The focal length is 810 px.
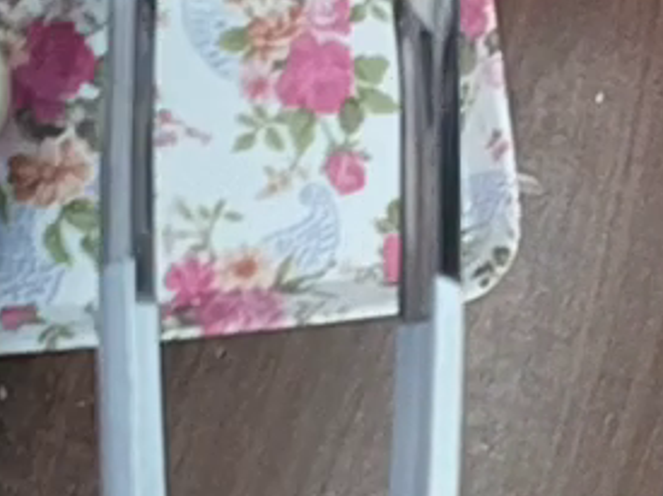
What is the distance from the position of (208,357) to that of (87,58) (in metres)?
0.096

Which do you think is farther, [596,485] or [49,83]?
[596,485]

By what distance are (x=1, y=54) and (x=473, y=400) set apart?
0.179m

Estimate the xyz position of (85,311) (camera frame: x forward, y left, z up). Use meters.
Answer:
(0.223, 0.070, -0.018)

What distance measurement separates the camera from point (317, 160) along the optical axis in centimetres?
24.1

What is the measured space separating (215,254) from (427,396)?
0.161 m

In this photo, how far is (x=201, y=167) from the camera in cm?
23.4

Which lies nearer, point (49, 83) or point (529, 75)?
point (49, 83)

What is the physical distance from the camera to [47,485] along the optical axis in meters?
0.227

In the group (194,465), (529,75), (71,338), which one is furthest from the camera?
(529,75)

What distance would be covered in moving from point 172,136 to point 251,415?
0.283 ft

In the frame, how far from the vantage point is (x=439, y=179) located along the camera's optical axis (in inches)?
3.53

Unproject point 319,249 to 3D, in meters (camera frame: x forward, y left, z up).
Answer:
(0.240, 0.004, 0.000)

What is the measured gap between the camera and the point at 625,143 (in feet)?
0.859

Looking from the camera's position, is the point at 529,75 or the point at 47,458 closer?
the point at 47,458

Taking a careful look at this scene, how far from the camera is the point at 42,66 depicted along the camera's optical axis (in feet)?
0.742

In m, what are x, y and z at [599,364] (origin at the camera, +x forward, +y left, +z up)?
(0.258, -0.089, -0.039)

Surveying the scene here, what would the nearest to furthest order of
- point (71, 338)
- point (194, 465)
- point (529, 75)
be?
point (71, 338) → point (194, 465) → point (529, 75)

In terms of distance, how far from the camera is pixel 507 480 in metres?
0.252

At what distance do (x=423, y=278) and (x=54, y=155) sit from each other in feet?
0.553

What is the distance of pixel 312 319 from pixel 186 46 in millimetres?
89

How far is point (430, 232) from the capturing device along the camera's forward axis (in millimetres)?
89

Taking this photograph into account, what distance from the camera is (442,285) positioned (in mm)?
85
